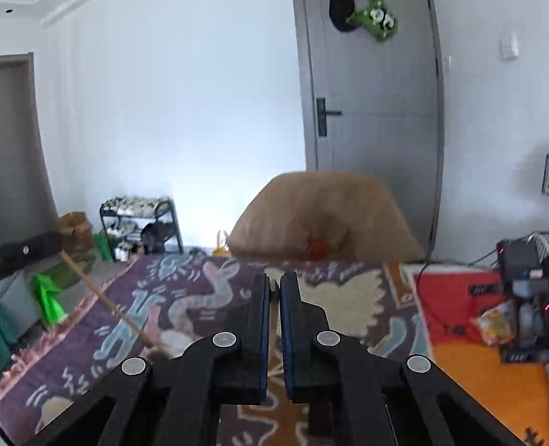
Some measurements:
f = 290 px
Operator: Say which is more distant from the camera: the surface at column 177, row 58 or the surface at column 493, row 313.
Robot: The surface at column 177, row 58.
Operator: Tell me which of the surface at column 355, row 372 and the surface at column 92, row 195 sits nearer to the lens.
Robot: The surface at column 355, row 372.
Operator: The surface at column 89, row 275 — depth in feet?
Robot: 6.6 ft.
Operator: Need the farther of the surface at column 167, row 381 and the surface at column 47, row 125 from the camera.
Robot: The surface at column 47, row 125.
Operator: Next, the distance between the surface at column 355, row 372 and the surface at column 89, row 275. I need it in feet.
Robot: 8.2 ft.
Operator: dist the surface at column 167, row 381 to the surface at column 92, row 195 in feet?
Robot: 9.2 ft.
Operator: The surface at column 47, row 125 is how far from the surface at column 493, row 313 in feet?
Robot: 10.9 ft.
